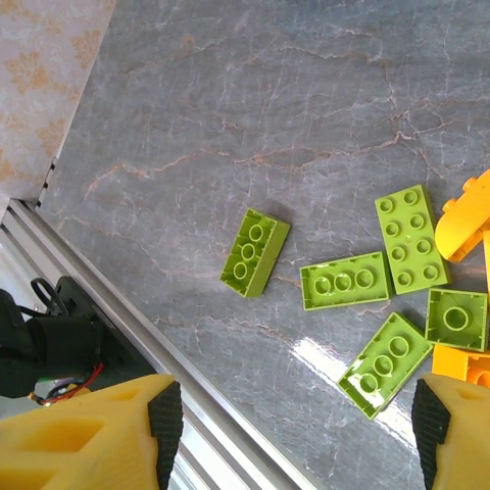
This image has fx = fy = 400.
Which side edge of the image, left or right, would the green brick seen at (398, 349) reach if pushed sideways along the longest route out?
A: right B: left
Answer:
B: left
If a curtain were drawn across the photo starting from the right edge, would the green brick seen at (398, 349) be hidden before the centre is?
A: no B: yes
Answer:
B: yes
